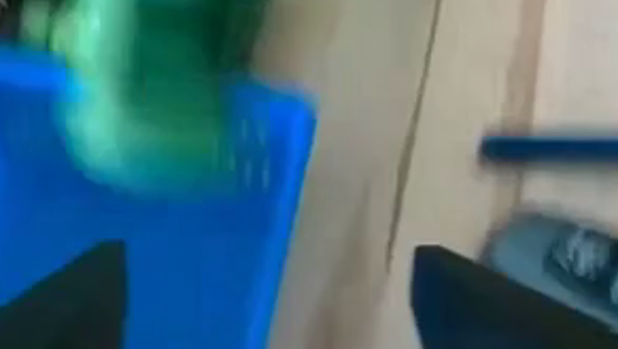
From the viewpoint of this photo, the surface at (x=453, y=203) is 28.1 cm away.
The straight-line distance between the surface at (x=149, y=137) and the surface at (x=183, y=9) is 2.9 cm.
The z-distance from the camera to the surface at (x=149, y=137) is 15.0 cm.
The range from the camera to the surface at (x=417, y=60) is 31.2 cm.
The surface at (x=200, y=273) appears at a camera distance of 26.7 cm.
